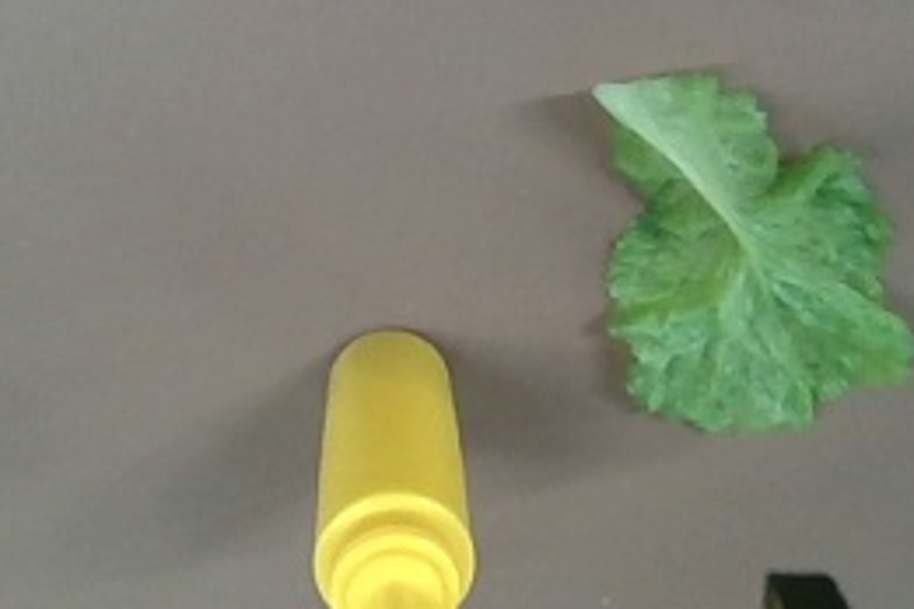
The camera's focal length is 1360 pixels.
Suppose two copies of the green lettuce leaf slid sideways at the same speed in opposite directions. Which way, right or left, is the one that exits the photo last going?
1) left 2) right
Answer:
1
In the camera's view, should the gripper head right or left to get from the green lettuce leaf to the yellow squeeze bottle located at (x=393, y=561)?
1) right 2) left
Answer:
2
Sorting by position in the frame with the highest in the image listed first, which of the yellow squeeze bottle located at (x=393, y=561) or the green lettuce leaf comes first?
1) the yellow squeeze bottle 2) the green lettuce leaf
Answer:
2
